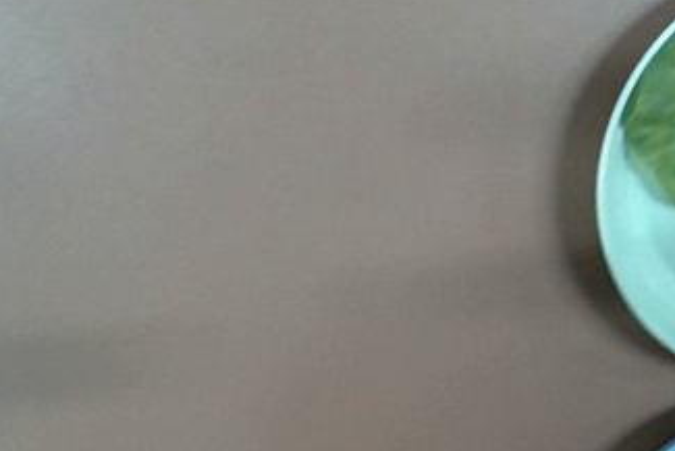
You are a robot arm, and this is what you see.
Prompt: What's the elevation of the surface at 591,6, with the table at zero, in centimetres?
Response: 0.0 cm

